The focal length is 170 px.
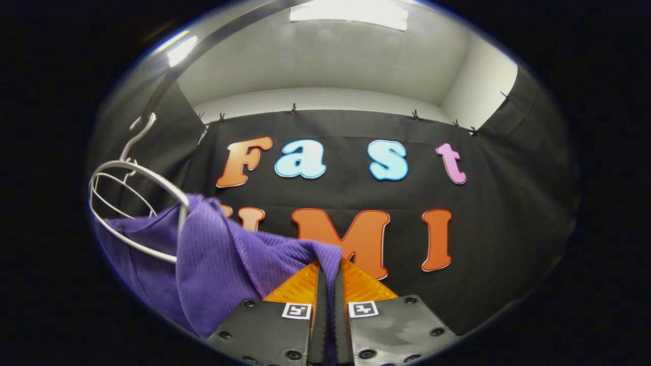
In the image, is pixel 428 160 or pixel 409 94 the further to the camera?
pixel 409 94

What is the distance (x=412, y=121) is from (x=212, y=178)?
106.8 cm

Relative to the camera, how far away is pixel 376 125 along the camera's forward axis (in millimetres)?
695

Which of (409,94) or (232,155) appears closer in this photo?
(232,155)

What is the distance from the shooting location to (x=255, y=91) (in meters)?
1.50

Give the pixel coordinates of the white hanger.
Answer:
(154, 175)

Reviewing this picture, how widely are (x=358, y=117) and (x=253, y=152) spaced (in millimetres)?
543

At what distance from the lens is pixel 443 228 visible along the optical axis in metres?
0.46

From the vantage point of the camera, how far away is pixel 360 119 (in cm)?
72.0

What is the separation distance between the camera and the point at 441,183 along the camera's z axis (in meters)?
0.54

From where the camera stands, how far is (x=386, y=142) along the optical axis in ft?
2.09

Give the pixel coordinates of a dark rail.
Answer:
(203, 46)

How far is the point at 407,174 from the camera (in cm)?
57.2

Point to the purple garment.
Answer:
(224, 264)

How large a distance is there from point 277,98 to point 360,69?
945 mm

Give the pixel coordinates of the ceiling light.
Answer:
[351,11]

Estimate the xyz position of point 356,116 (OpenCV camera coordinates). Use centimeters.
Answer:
(14.9, -39.9, 73.2)

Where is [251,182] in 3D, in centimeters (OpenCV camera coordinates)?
(-31.0, -2.0, 62.0)

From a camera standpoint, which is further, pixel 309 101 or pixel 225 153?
pixel 309 101

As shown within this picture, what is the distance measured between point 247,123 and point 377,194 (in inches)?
31.59

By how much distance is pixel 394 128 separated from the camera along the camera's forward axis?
68.0cm
